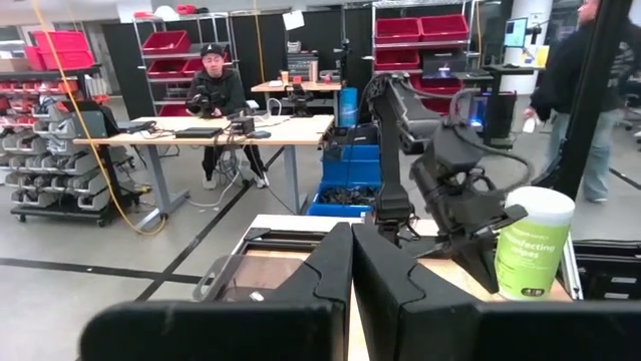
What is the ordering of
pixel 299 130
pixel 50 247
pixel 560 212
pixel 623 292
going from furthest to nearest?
pixel 50 247 > pixel 299 130 > pixel 623 292 > pixel 560 212

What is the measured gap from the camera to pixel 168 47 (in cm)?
476.8

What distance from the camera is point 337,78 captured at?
448.0cm

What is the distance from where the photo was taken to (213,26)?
15.800ft

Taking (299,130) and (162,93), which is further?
(162,93)

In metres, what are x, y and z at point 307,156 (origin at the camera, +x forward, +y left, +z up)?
(3.983, 0.160, 0.287)

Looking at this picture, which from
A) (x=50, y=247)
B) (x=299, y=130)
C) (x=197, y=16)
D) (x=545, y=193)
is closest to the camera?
(x=545, y=193)

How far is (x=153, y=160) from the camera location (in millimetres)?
2709

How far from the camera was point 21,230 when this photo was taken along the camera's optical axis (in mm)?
2750

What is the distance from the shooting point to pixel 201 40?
16.017ft

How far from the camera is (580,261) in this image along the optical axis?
72.4 cm

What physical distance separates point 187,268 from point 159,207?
929 mm

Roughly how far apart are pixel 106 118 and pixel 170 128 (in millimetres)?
421

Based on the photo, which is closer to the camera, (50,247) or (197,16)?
(50,247)

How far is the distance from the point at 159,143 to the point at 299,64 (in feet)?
9.942

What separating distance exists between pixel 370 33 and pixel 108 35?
398.3 cm

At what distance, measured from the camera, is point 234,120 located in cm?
231.1

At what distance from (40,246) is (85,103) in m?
1.192

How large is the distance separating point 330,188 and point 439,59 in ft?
8.392

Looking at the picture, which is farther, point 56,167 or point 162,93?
point 162,93

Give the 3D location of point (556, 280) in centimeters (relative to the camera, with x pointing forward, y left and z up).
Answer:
(68.7, -50.8, -21.5)

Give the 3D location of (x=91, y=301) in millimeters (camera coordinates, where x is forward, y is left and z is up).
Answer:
(1925, 1369, -724)

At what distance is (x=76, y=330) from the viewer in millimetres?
1726
